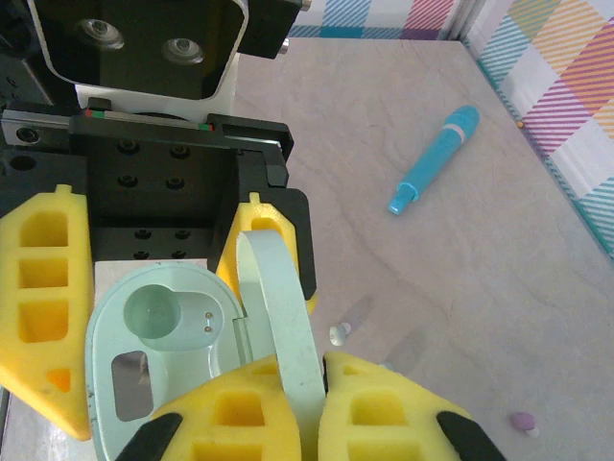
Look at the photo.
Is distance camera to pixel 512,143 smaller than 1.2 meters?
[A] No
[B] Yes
B
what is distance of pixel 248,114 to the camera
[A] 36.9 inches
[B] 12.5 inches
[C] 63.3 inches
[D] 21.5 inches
D
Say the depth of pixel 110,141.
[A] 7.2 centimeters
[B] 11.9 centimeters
B
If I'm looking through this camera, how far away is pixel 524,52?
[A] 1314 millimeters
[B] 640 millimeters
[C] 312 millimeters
B
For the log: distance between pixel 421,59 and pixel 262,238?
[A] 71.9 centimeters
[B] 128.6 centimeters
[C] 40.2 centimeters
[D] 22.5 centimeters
A
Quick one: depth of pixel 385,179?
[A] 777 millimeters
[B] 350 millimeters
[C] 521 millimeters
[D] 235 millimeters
C
